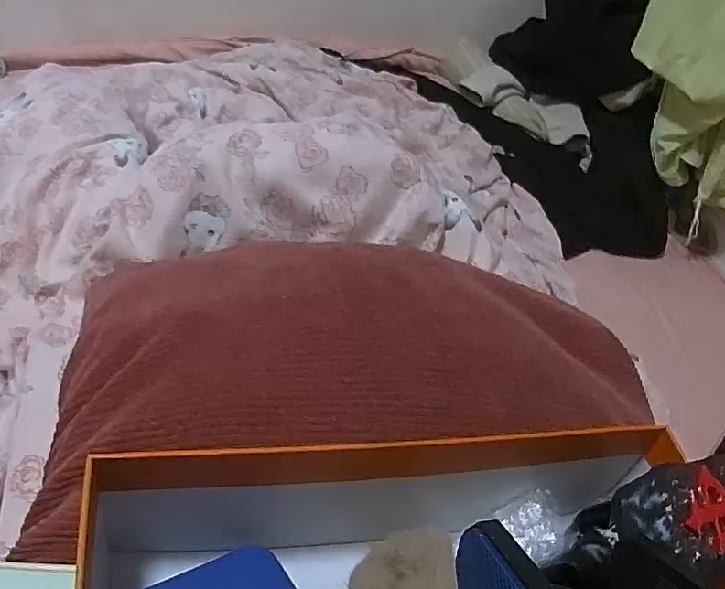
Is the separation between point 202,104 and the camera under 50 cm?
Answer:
No
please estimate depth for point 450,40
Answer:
Approx. 121.4 cm
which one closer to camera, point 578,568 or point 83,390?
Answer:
Point 578,568
